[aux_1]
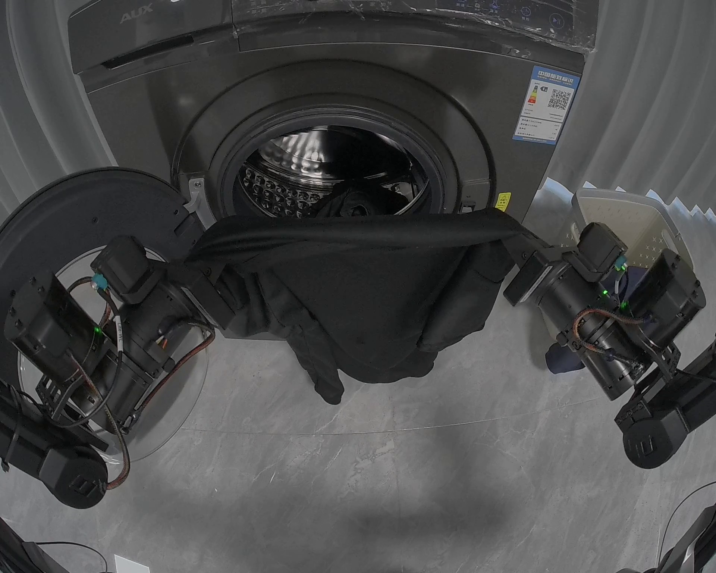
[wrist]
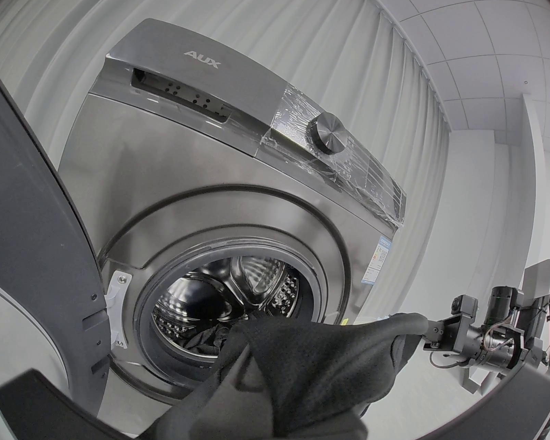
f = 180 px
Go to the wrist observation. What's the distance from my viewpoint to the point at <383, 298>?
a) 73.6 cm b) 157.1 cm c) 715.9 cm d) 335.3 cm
b
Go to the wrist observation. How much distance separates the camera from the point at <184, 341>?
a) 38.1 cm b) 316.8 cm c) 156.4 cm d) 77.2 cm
a
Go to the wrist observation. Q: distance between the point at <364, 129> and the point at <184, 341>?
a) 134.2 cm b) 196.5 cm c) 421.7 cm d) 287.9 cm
a
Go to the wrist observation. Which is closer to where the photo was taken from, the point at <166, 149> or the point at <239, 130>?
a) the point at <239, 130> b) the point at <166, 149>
b
